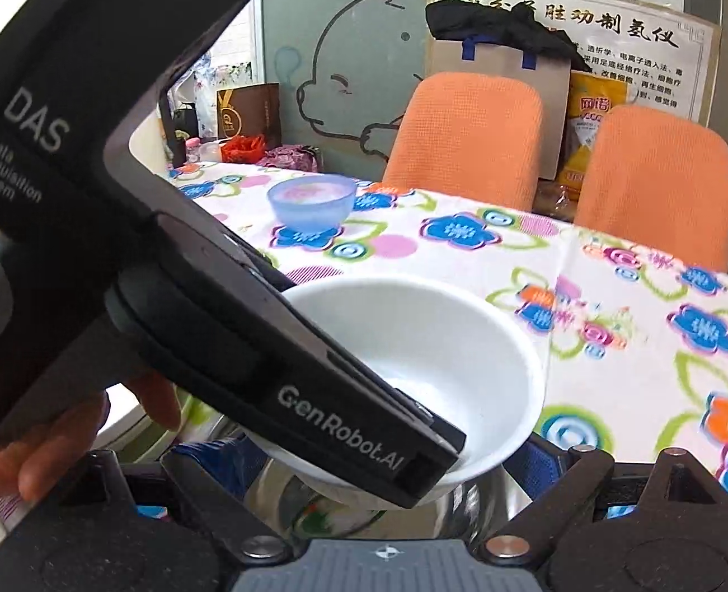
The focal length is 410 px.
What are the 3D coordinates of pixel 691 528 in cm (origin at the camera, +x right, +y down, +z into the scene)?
(5.4, 3.8, 4.5)

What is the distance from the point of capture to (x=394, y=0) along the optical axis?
1260mm

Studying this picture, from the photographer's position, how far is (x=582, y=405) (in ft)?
0.834

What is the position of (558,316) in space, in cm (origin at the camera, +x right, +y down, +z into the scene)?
(16.9, 1.6, 33.8)

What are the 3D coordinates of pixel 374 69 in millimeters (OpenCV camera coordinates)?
(30, -882, 1464)

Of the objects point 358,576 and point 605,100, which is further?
point 605,100

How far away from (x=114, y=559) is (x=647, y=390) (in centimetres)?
33.1

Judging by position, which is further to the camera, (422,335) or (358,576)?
(422,335)

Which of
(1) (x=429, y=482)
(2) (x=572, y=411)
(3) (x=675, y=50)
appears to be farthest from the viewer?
(3) (x=675, y=50)

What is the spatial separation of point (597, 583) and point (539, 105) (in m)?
0.934

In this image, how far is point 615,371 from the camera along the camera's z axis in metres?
0.278

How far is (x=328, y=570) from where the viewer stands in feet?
0.161

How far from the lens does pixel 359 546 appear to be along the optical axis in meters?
0.055

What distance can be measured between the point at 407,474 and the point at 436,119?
96.4 centimetres

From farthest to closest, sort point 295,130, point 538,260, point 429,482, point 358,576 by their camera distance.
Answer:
point 295,130 → point 538,260 → point 429,482 → point 358,576

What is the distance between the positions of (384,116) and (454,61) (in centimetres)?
50.7

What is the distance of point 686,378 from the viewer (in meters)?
0.262

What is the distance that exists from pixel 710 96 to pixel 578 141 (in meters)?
0.500

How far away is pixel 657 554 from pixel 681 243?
93.3cm

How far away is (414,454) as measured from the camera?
0.091m

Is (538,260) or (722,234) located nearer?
(538,260)

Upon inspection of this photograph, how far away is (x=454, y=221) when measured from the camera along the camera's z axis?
1.626ft

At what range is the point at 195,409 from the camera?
0.253 metres
